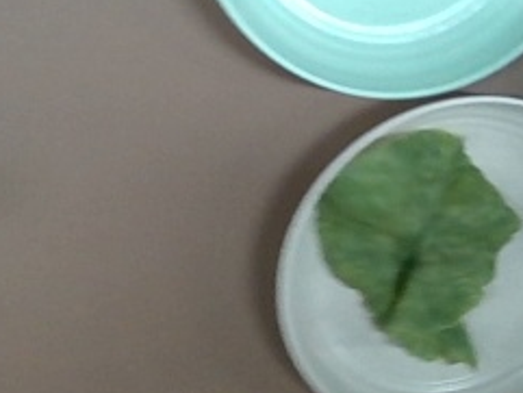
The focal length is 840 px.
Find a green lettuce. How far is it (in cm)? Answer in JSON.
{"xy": [415, 226], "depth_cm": 43.4}
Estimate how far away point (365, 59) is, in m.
0.405
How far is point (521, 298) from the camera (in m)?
0.472
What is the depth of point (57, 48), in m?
0.400
